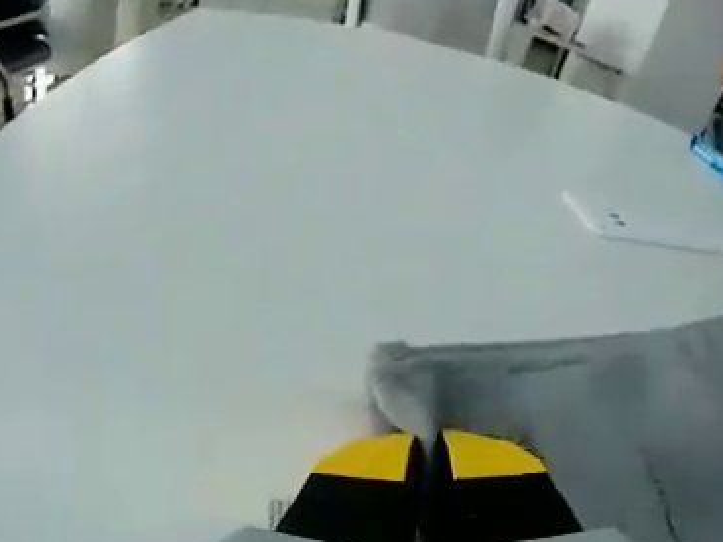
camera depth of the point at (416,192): 0.253 meters
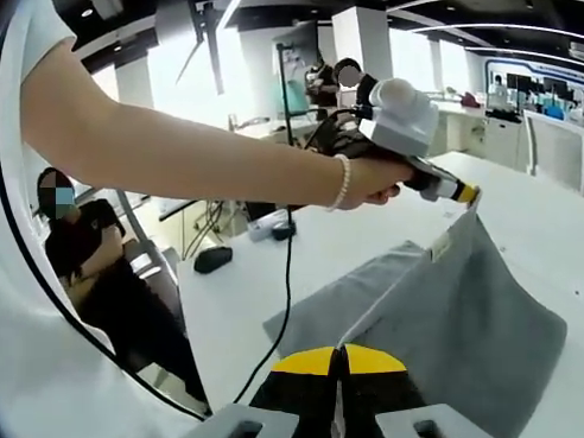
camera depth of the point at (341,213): 0.644 meters
